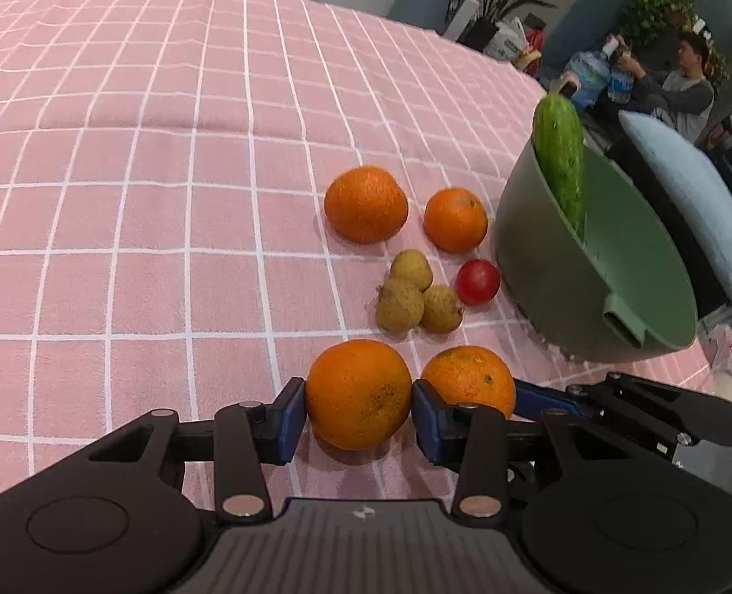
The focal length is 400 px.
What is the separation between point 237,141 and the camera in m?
0.246

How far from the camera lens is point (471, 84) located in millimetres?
466

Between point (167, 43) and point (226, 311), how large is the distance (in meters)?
0.272

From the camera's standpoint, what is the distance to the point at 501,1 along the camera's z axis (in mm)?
1523

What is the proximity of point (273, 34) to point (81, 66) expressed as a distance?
0.199 meters

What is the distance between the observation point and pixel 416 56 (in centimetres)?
44.5

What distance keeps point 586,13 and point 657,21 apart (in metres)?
0.498

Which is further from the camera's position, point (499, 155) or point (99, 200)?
point (499, 155)

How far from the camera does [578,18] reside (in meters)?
1.774

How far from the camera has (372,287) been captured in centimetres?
23.1

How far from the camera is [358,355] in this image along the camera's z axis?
14.2cm

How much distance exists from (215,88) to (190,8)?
0.582 ft

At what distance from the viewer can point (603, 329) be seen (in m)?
0.207

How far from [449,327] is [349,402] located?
0.105m

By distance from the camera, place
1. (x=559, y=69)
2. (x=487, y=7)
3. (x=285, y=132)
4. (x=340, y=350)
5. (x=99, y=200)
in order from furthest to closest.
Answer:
(x=559, y=69) > (x=487, y=7) > (x=285, y=132) > (x=99, y=200) > (x=340, y=350)

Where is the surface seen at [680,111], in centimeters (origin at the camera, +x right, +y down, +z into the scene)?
(182.9, -106.4, 161.4)

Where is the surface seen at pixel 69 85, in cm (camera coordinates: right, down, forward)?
(-22.4, -15.9, 21.1)

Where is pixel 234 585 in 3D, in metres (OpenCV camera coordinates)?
(-0.018, 0.040, 0.043)

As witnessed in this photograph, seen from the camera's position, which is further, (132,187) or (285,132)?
(285,132)

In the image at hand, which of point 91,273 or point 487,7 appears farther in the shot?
point 487,7

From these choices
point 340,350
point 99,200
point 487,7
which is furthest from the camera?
point 487,7

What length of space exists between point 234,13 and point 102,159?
273 millimetres

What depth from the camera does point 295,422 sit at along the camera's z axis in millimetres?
121
